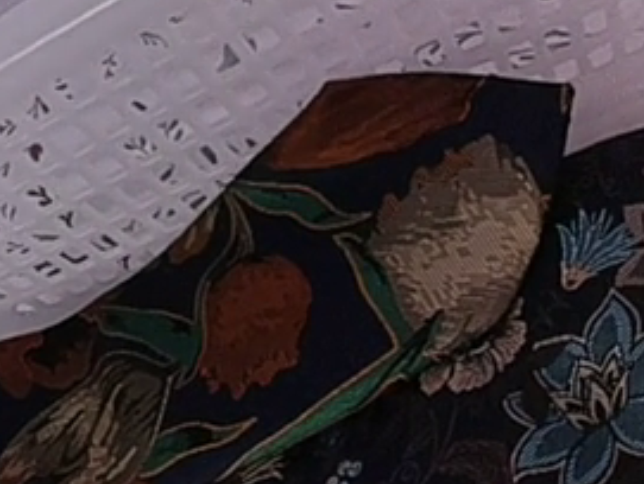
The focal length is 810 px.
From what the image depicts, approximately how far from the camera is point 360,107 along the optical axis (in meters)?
0.19

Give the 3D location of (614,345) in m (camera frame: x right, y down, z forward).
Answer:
(0.055, 0.019, 0.144)

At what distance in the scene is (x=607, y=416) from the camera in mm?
139

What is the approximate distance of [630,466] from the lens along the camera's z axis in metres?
0.13

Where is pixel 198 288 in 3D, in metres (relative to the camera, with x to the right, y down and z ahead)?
(-0.031, 0.012, 0.200)

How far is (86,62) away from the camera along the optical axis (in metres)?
0.17

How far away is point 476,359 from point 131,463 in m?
0.08

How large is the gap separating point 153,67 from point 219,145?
0.107ft

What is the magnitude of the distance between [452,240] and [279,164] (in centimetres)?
5.2

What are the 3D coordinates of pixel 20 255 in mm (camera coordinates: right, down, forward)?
(-85, 4, 218)

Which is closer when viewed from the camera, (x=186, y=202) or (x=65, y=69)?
(x=65, y=69)

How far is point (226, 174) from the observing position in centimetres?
20.8

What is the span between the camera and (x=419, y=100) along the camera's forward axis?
18.3cm

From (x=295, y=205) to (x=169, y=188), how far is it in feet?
0.12

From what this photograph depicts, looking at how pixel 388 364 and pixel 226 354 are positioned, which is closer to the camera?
pixel 388 364

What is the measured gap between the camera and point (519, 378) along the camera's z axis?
0.15 metres

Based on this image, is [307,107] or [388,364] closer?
[388,364]

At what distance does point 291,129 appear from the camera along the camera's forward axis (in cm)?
19.4

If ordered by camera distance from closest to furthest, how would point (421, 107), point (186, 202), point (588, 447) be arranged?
1. point (588, 447)
2. point (421, 107)
3. point (186, 202)

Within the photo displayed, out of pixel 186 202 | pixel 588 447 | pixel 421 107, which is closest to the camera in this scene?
pixel 588 447

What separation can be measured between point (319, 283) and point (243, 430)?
36 mm

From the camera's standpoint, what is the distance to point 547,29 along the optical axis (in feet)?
0.62
